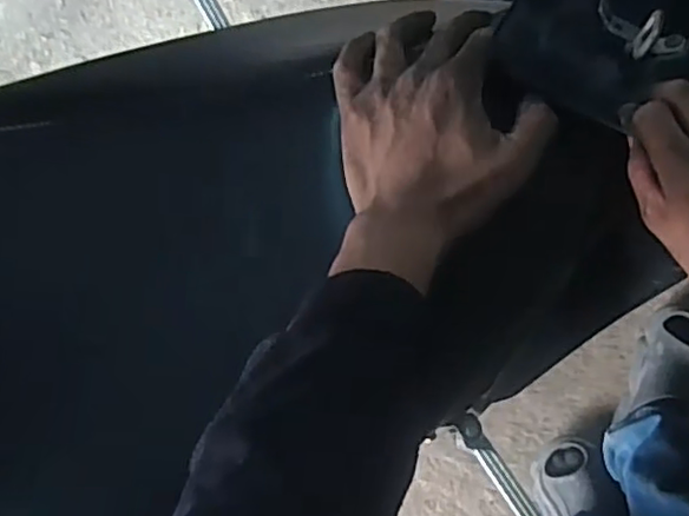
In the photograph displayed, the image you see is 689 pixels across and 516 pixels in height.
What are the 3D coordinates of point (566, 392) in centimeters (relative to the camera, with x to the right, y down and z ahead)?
(36.3, 21.9, 112.7)

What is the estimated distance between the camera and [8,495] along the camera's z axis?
0.456 metres

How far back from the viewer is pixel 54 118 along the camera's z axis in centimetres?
50.0

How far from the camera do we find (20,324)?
0.470 metres

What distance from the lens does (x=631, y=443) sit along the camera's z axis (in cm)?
101.2

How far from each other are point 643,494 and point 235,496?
80.4cm

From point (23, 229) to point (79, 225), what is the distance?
34mm

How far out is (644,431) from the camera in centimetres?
98.9

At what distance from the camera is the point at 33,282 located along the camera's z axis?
0.484 metres

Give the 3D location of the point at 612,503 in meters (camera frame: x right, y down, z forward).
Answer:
(0.408, 0.372, 1.042)

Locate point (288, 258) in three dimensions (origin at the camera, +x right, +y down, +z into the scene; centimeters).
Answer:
(-3.0, 0.1, 42.0)

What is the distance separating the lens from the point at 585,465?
3.556ft

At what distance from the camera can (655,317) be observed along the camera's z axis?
3.443 ft

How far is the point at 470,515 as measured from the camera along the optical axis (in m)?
1.195
